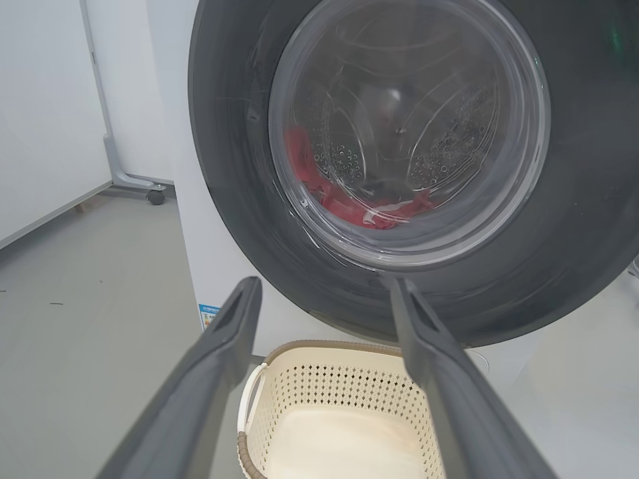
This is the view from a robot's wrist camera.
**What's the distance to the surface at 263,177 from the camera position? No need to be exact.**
Estimated at 16 in.

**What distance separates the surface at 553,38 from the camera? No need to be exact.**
That's 11 in.

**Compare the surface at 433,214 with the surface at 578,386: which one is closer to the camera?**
That would be the surface at 433,214.

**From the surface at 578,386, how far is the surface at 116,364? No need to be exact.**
My estimate is 34 in.

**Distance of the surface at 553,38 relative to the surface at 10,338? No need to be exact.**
roughly 33 in

